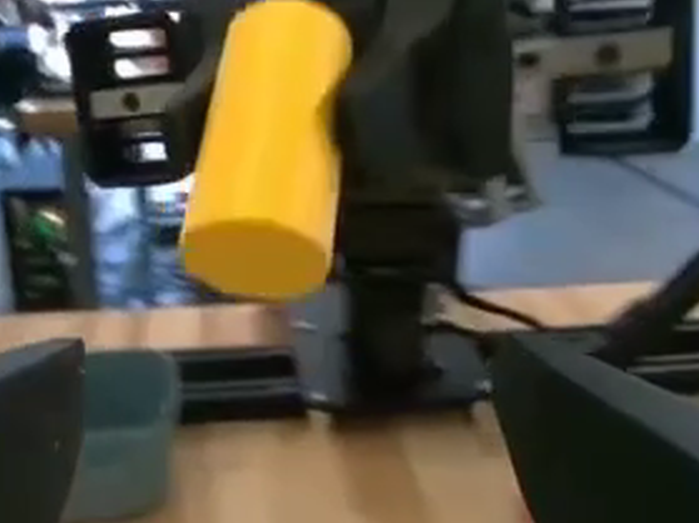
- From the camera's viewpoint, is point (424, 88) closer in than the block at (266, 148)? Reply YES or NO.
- NO
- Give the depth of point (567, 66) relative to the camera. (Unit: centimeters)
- 24 cm
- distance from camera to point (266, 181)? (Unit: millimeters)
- 151 mm
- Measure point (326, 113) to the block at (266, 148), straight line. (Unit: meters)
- 0.02 m
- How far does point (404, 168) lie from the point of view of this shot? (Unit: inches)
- 7 in
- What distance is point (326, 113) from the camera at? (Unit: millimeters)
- 168 mm
